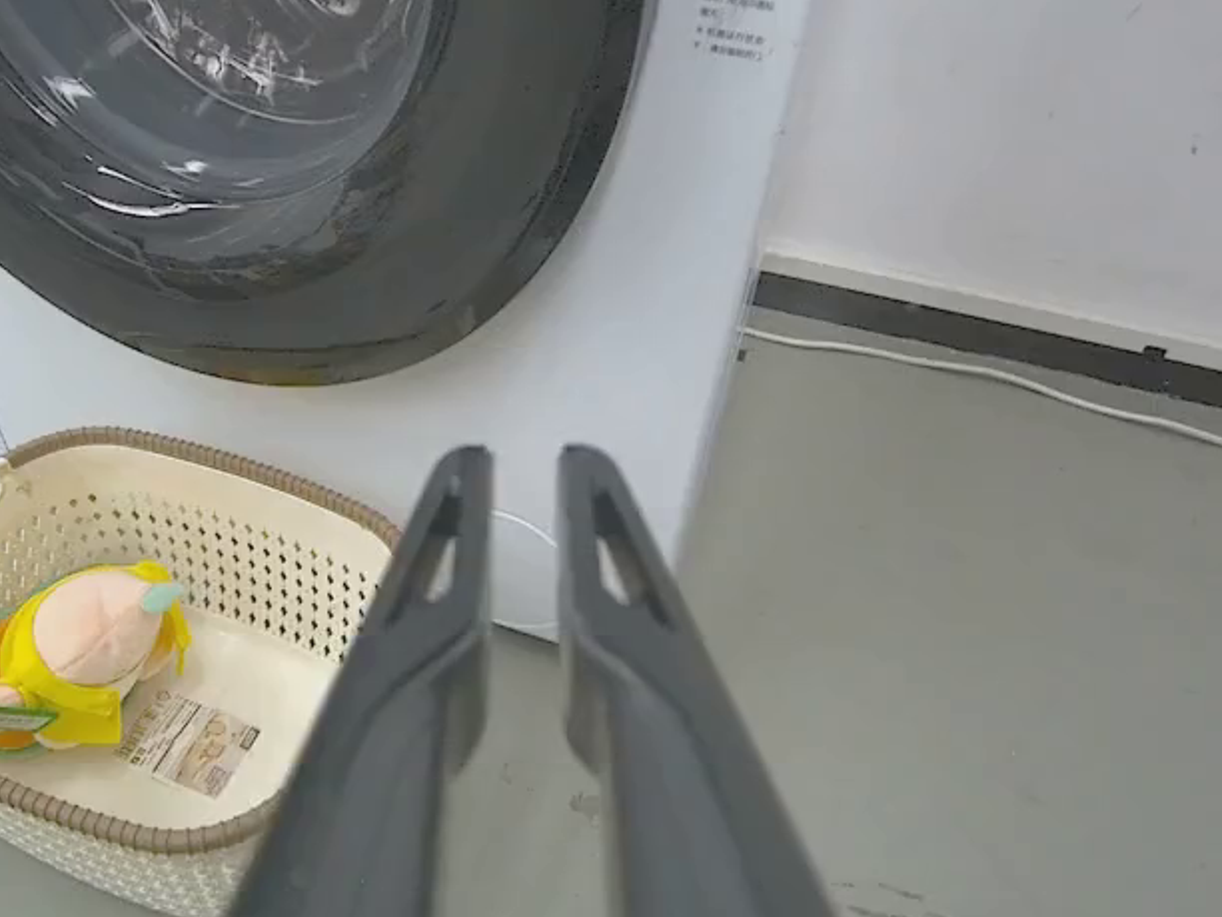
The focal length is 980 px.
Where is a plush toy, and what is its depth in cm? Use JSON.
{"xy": [90, 640], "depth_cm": 55.1}
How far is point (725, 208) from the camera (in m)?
0.45
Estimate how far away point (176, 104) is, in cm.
57.2
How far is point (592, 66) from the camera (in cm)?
38.9
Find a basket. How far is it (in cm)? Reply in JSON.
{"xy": [108, 494], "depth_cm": 67.6}
